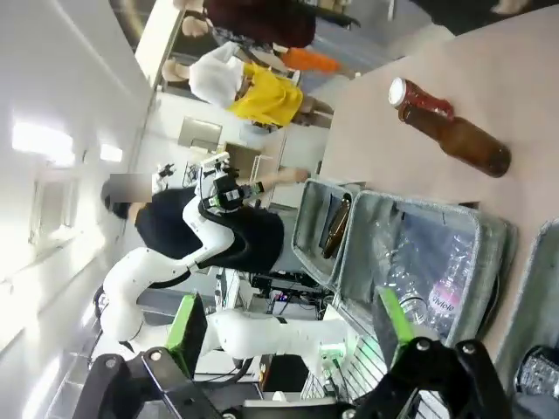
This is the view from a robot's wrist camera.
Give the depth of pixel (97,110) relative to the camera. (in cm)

It's about 313.4 cm away.

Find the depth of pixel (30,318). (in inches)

About 81.6 in from the camera.

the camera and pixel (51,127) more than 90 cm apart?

yes

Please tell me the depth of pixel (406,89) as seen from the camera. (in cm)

Looks like 44.7 cm.

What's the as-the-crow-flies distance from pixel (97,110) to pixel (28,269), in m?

Somewhere around 2.012 m.

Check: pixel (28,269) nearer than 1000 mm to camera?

no

